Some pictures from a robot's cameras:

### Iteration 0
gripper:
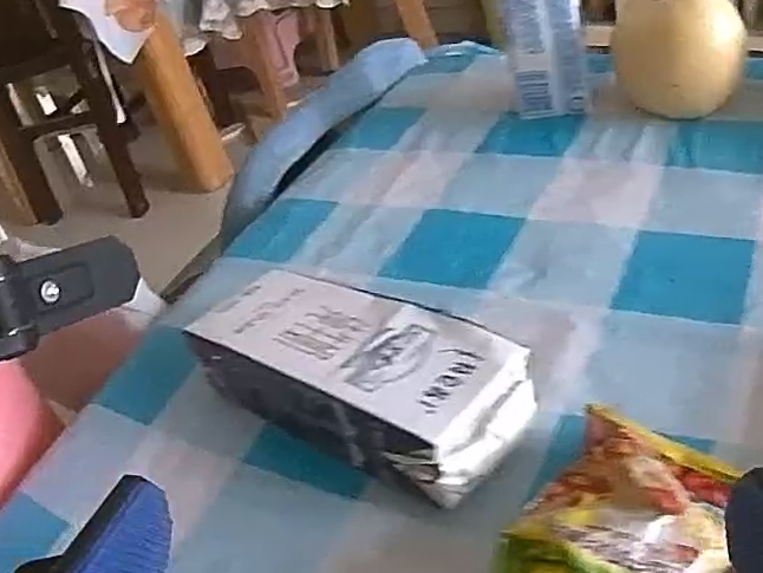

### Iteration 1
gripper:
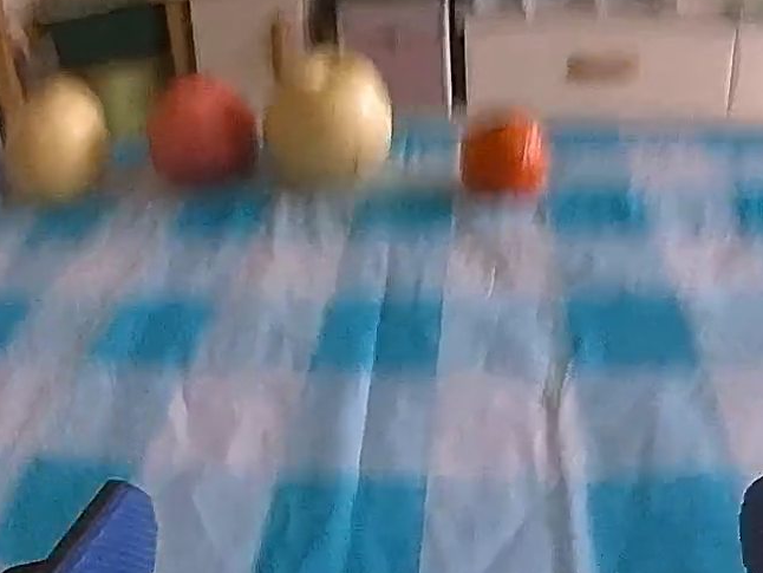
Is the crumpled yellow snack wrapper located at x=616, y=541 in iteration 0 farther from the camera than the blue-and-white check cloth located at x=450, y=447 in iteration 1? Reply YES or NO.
NO
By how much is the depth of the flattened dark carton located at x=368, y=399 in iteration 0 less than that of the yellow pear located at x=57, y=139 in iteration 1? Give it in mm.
191 mm
